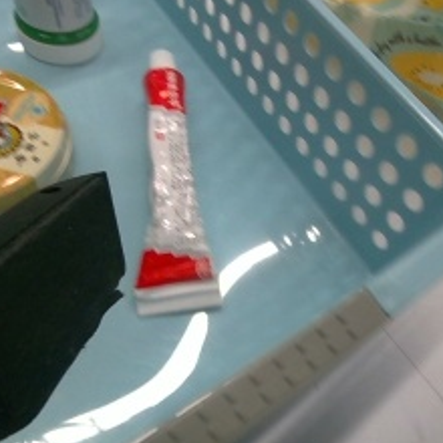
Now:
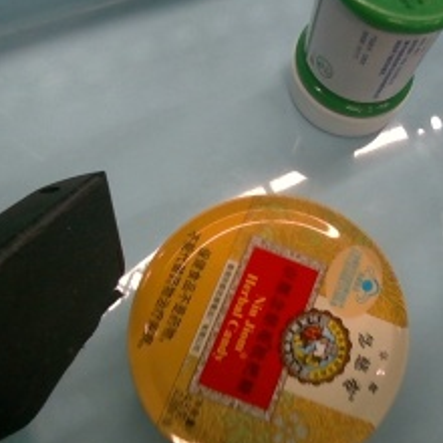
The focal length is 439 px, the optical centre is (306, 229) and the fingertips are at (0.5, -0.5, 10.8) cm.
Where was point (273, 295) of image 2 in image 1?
out of view
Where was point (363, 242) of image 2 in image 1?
[38, 91]
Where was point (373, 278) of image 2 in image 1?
[42, 107]
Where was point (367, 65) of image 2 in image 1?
out of view
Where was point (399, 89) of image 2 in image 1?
[84, 23]
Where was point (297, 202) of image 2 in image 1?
out of view
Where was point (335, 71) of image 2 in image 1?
[26, 9]
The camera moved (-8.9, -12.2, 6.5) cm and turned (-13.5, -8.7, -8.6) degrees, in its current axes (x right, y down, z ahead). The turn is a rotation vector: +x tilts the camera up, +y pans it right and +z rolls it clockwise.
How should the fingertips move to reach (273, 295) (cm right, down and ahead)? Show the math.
In image 1: out of view, so can't triangulate
Depth ≈ 11.0 cm
Right of the camera = (x - centre x) × depth / focal length = (273 - 306) × 11.0 / 439 = -0.8 cm
Down from the camera = (y - centre y) × depth / focal length = (295 - 229) × 11.0 / 439 = 1.7 cm
Offset = (right, down, depth) - fingertips = (-0.8, 1.7, 11.0) - (0.5, -0.5, 10.8) = (-1.3, 2.2, 0.2) cm
Between the fingers? no
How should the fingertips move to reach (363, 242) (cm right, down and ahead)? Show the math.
In image 1: (38, 91)
Lens distortion: small
Corrected for the turn = (38, 91) rotated by (13.5, 8.7, 8.6) degrees = (129, -55)
Parallax in y = -55 - 242 = -297 px
Pixels from centre = -55 - 229 = -284 px
Depth = (focal length × move down - pixels from centre × move ahead) / parallax = (439 × (-12.2) - (-284) × 6.5) / (-297) = (-5355.8 - (-1846)) / (-297) = -3509.8 / (-297) = 11.8 cm
Right of the camera = (x - centre x) × depth / focal length = (363 - 306) × 11.8 / 439 = 1.5 cm
Down from the camera = (y - centre y) × depth / focal length = (242 - 229) × 11.8 / 439 = 0.3 cm
Offset = (right, down, depth) - fingertips = (1.5, 0.3, 11.8) - (0.5, -0.5, 10.8) = (1.0, 0.8, 1.0) cm
Between the fingers? maybe
